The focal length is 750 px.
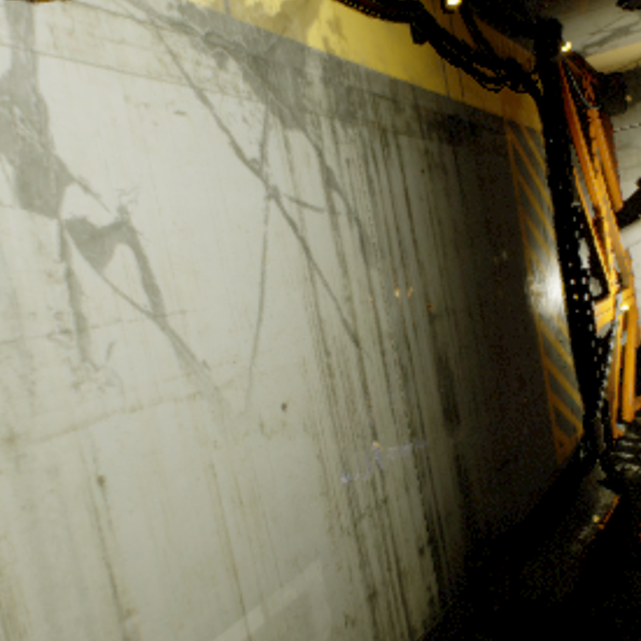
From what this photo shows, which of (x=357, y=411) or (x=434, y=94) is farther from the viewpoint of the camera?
(x=434, y=94)

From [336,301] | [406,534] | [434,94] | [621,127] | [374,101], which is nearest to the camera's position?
[336,301]

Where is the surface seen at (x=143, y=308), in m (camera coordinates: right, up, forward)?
(-0.83, 0.05, 3.74)

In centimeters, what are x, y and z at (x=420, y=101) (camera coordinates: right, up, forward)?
(96, 201, 695)

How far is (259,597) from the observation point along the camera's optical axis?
412cm

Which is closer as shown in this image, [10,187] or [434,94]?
[10,187]

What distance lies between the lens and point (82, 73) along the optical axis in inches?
144

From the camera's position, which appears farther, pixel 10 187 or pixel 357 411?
pixel 357 411

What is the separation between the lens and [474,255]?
761 centimetres

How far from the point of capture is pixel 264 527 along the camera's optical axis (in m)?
4.23

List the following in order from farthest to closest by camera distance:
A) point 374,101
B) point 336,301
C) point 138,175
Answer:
point 374,101 > point 336,301 > point 138,175

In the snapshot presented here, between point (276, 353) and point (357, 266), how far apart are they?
126cm

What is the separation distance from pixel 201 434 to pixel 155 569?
2.33ft

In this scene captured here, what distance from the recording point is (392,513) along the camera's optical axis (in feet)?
17.9

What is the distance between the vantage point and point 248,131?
465cm

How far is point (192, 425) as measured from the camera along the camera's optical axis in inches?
153

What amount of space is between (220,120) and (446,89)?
12.4 ft

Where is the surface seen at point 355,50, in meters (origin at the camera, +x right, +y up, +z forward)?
(0.31, 2.10, 5.98)

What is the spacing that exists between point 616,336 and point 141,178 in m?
11.8

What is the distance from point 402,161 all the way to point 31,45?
356 centimetres

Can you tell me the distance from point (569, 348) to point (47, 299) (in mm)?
8546

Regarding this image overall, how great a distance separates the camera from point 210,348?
4093 mm

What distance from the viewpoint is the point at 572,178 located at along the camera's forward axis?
11.7 m
